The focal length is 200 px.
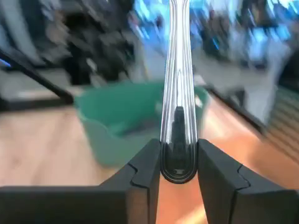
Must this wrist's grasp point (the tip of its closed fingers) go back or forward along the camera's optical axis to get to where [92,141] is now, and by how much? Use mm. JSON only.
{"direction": "forward", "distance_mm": 269}

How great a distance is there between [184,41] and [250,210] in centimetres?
8.7

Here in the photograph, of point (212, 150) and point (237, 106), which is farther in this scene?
point (237, 106)

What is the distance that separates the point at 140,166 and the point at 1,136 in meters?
0.624

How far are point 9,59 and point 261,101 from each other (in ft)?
9.072

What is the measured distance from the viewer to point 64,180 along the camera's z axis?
397 millimetres

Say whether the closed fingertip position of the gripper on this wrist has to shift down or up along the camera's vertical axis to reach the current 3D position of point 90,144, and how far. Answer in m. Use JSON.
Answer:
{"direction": "down", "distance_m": 0.043}

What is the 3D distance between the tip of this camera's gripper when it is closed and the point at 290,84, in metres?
0.294

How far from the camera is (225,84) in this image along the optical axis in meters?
3.179

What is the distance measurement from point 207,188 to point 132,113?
46.5 centimetres

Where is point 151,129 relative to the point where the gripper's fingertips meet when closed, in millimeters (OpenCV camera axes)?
(-12, 22, 374)

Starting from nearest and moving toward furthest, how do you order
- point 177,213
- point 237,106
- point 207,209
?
point 207,209, point 177,213, point 237,106

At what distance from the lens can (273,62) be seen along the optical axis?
3.853 metres

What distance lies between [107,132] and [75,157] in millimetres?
156

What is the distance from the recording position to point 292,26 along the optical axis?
3.624 m

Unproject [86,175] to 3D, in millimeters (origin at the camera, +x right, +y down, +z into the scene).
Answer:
(-125, 126, 408)

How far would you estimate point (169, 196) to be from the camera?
1.132ft

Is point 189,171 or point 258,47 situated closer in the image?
point 189,171

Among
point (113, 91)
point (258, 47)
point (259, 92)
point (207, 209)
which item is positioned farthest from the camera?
point (258, 47)

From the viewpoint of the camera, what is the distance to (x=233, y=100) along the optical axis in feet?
2.184

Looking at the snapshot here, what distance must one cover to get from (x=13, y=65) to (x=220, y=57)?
407.0 centimetres

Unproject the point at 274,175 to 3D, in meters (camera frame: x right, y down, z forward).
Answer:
(0.220, 0.112, 0.335)

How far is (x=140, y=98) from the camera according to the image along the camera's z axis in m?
0.537

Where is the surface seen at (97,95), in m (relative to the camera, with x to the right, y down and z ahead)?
(-0.123, -0.039, 0.490)

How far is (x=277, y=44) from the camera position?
3.751 metres

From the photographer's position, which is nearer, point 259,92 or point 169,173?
point 169,173

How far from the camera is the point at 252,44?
3821 mm
